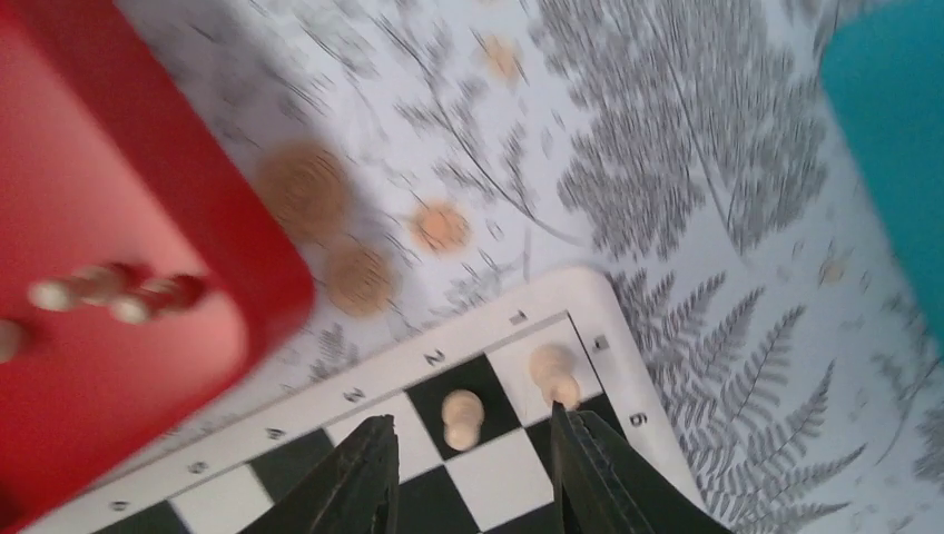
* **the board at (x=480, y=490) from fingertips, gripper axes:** Left: 0 centimeters, then down: 10 centimeters, then forward: 7 centimeters
